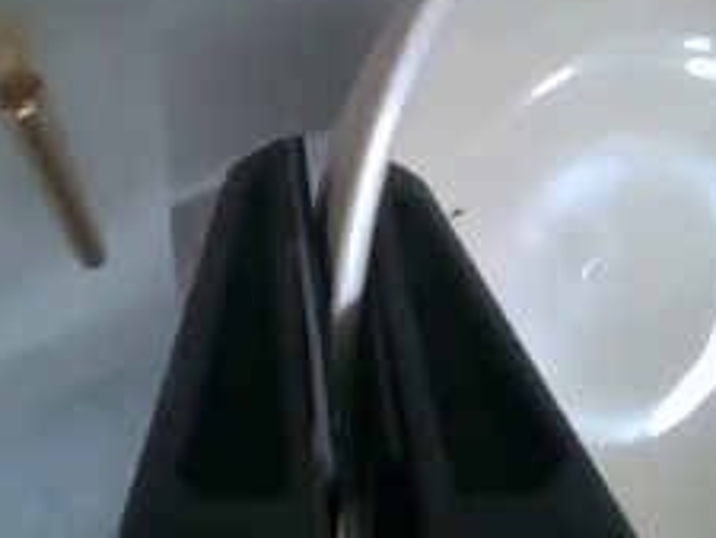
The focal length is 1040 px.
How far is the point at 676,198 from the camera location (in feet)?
0.562

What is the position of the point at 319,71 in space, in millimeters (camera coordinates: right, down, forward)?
(-18, -90, 473)

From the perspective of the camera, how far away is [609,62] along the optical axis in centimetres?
16.0

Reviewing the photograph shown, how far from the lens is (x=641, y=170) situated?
0.552 feet

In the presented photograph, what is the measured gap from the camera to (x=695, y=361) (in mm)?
178

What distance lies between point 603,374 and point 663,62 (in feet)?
0.163

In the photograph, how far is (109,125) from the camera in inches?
11.96

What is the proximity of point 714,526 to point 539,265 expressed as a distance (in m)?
0.051

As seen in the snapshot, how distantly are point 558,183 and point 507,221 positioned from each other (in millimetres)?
10

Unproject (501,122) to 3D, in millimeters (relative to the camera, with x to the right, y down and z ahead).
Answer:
(21, -22, 155)

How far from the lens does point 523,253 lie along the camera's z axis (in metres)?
0.164

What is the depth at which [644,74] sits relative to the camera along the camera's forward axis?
0.163m

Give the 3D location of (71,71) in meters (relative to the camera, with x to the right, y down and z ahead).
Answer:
(-0.073, -0.050, 0.257)

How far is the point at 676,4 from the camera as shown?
15.7cm

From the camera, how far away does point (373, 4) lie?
47.8 cm

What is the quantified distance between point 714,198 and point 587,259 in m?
0.024
